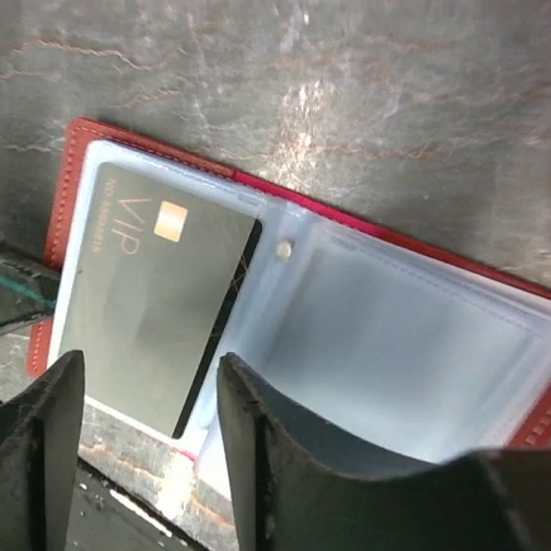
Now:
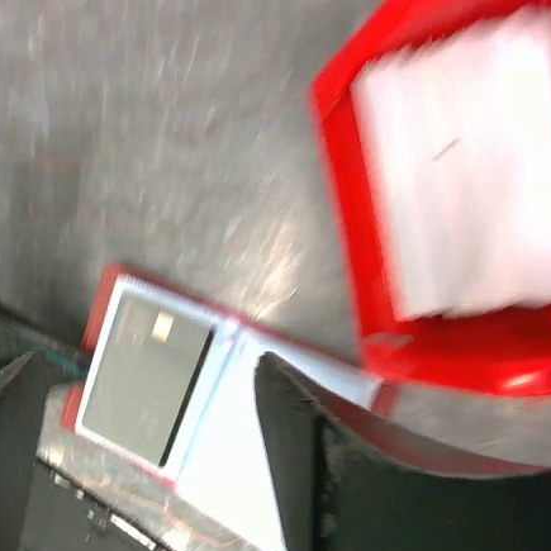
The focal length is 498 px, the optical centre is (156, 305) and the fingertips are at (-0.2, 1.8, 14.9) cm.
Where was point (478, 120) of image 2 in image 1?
out of view
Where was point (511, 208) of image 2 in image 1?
out of view
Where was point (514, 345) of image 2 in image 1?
out of view
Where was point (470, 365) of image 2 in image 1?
out of view
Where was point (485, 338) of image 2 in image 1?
out of view
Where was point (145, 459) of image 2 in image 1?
[151, 427]
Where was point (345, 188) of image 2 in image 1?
out of view
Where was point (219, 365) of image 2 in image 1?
[270, 286]
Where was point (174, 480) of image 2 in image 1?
[195, 456]
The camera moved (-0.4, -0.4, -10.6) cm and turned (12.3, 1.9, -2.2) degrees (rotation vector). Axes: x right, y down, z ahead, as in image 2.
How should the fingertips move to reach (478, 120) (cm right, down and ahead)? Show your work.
In image 1: out of view, so can't triangulate
Estimated depth ≈ 15.0 cm
Right of the camera = (x - centre x) · depth / focal length = (478 - 156) · 15.0 / 498 = 9.7 cm
Down from the camera = (y - centre y) · depth / focal length = (120 - 305) · 15.0 / 498 = -5.6 cm
Offset = (right, down, depth) - fingertips = (9.7, -5.6, 15.0) - (-0.2, 1.8, 14.9) = (9.9, -7.4, 0.1) cm
Between the fingers? no
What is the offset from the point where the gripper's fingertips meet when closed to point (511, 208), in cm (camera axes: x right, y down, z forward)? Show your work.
In image 1: out of view, so can't triangulate
Estimated depth ≈ 14.8 cm
Right of the camera ≈ 10.7 cm
Down from the camera ≈ -2.9 cm
Offset = (right, down, depth) - fingertips = (10.7, -2.9, 14.8) - (-0.2, 1.8, 14.9) = (10.9, -4.7, -0.1) cm
Between the fingers? no
